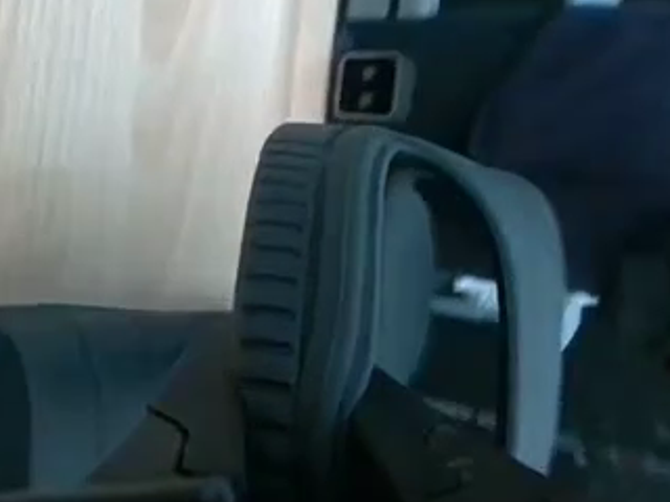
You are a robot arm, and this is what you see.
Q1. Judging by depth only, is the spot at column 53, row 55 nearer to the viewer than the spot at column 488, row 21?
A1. yes

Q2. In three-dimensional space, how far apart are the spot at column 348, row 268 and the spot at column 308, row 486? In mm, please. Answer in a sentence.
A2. I'd say 27 mm.

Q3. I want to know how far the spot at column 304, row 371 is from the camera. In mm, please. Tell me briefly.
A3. Approximately 81 mm.

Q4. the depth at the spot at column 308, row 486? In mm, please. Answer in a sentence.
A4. It's about 75 mm away.

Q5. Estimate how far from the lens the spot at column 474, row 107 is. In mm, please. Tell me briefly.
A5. Approximately 889 mm.

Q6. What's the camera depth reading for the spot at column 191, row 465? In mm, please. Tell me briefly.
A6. About 64 mm from the camera.

